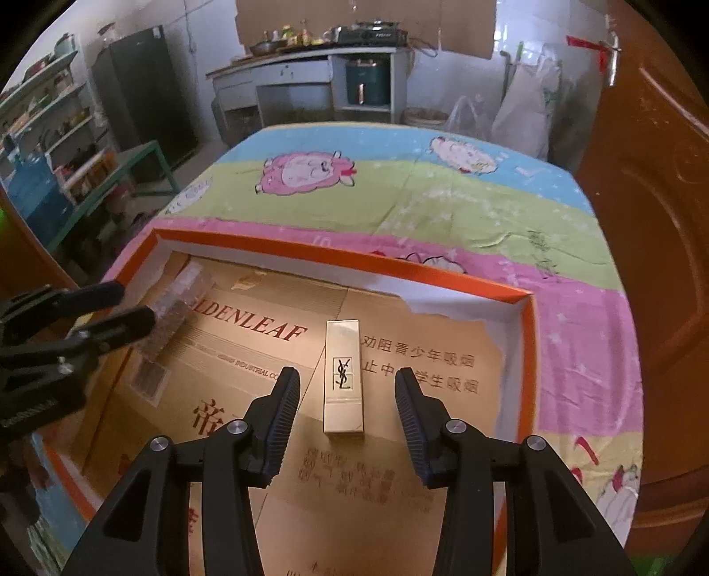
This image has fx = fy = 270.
how wide the gold box at (343, 414) is, in cm?
1.7 centimeters
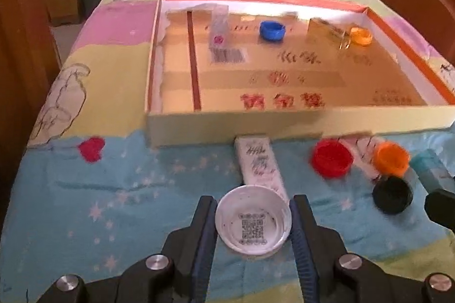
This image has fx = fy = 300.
how wide the red cap at (332, 159) is, in cm?
3.0 centimeters
